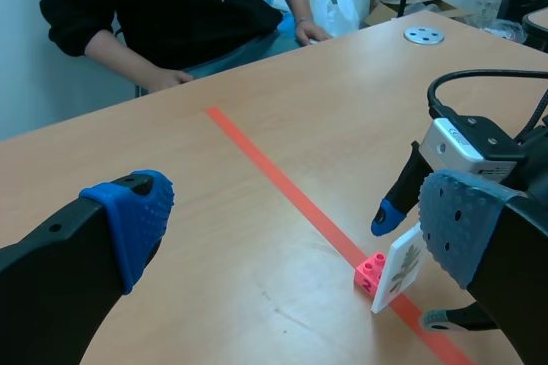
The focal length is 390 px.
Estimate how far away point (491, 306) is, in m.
0.101
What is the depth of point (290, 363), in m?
0.314
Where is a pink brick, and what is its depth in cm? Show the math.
Position in the image: (369, 272)
Opposite edges: (363, 288), (374, 253)
Apparent span = sqrt((374 - 363)^2 + (288 - 253)^2) = 37 px
Actual span ≈ 3.4 cm
Distance = focal length * actual span / apparent span = 390 * 3.4 / 37 = 35.8 cm
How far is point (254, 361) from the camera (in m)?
0.316
